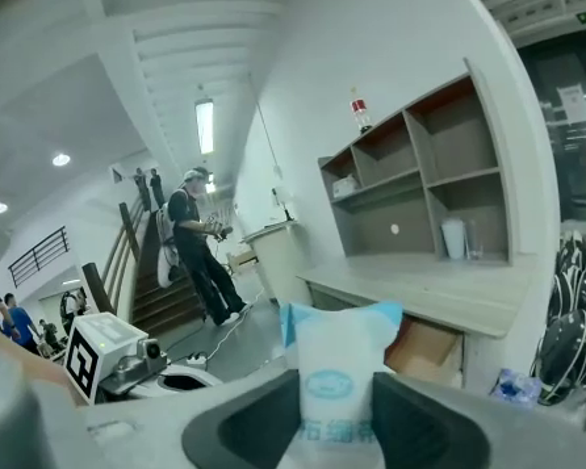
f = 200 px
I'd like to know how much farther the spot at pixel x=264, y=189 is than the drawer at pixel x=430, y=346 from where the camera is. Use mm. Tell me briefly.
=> Around 2308 millimetres, I think.
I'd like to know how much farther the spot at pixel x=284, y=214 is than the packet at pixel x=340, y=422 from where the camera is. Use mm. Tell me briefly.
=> Around 1951 millimetres, I think.
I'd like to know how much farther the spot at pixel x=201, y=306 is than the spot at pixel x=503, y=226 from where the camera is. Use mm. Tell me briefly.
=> Around 2204 millimetres, I think.
